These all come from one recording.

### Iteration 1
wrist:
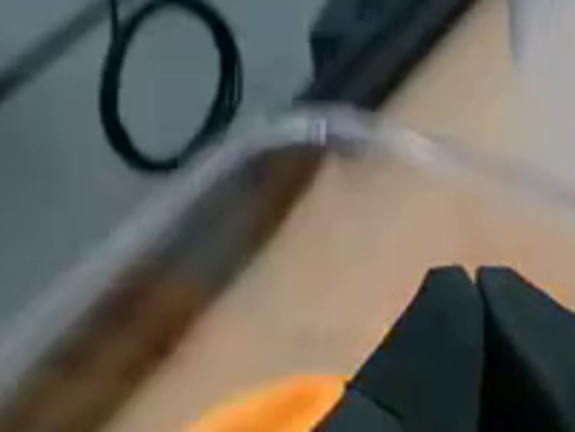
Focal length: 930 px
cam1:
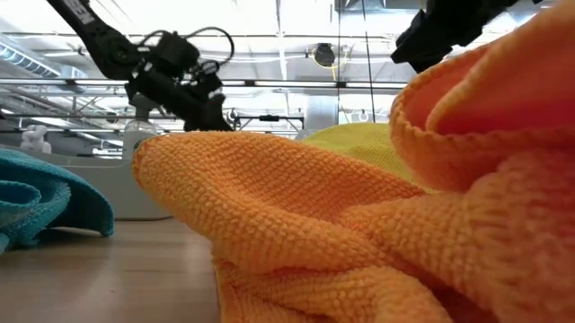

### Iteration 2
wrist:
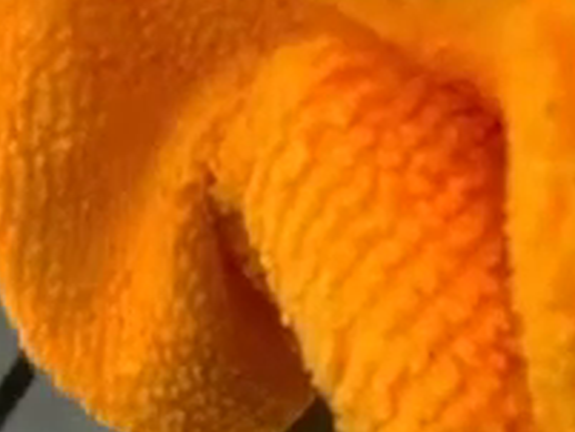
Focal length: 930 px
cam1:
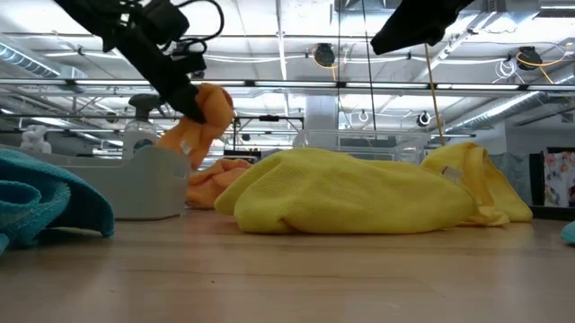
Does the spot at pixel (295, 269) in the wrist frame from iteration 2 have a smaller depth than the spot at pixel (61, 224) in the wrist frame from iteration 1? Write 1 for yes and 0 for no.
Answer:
1
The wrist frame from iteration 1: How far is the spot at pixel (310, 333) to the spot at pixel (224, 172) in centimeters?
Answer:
6.2 centimeters
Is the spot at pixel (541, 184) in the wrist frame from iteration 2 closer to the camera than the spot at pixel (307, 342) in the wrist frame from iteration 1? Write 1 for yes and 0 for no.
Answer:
1
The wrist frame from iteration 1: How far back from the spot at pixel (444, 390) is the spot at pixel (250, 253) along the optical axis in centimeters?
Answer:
23.1 centimeters
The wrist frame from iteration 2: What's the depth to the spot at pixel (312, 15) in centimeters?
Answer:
7.3 centimeters
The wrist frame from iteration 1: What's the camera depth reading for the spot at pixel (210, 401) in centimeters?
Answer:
27.1 centimeters
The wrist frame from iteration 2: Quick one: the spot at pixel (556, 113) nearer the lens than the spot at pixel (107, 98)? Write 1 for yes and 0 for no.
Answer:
1
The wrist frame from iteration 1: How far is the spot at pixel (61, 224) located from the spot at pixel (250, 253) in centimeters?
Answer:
126.4 centimeters
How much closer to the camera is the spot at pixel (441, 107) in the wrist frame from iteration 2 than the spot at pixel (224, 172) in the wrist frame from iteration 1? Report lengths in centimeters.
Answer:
24.1 centimeters
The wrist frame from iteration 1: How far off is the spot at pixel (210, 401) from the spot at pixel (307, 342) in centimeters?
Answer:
3.3 centimeters
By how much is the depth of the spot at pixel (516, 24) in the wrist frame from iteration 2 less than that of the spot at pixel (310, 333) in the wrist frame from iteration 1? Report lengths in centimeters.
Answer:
22.2 centimeters
